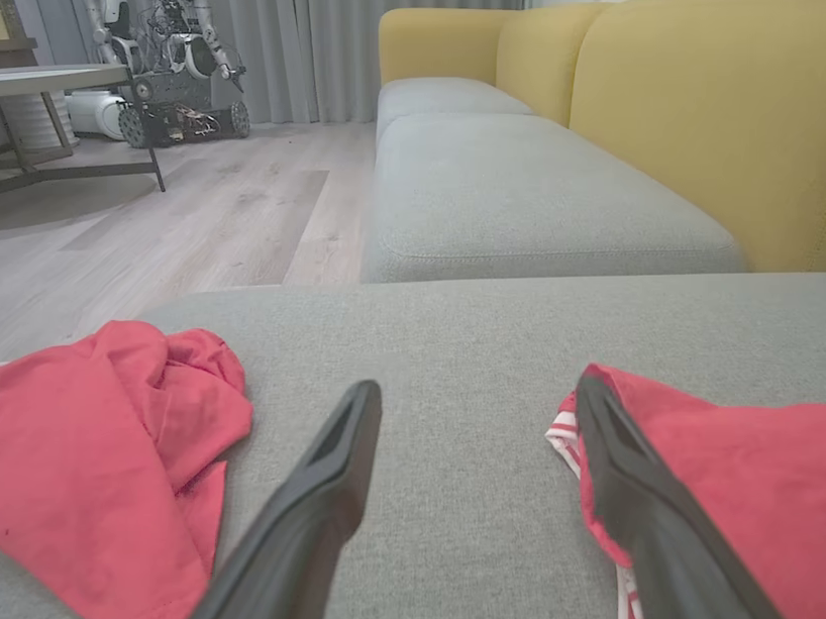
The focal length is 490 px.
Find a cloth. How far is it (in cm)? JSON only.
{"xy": [95, 423], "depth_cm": 24.7}
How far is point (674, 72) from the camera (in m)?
0.96
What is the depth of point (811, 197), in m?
0.67
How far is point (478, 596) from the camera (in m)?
0.22
